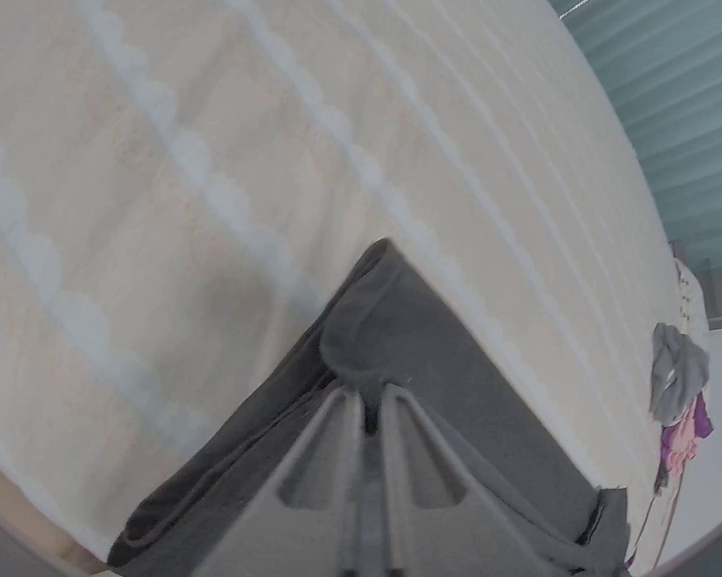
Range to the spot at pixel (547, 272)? I'd say 26 cm.
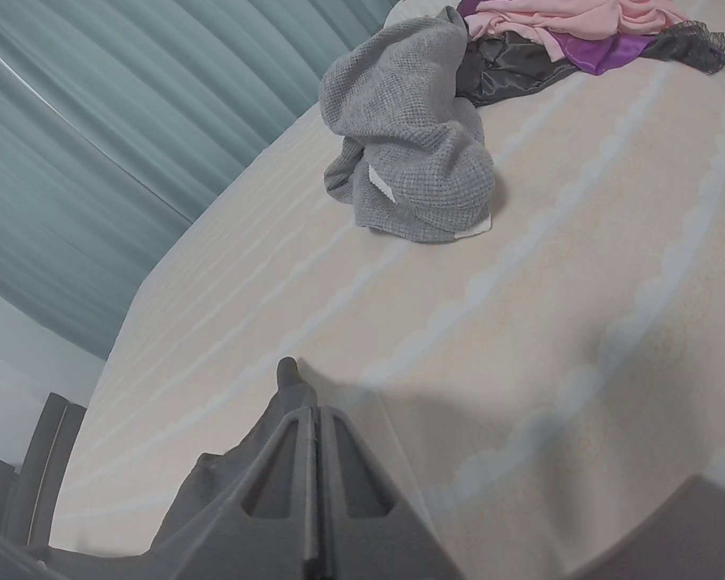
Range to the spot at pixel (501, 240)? I'd say 17 cm.
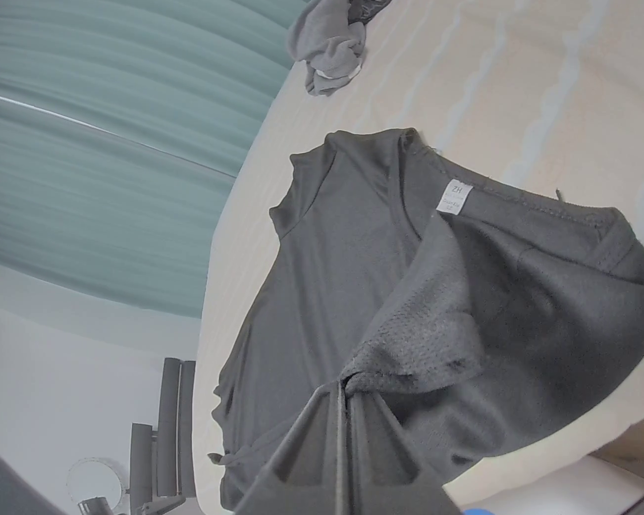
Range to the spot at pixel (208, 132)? I'd say 150 cm.
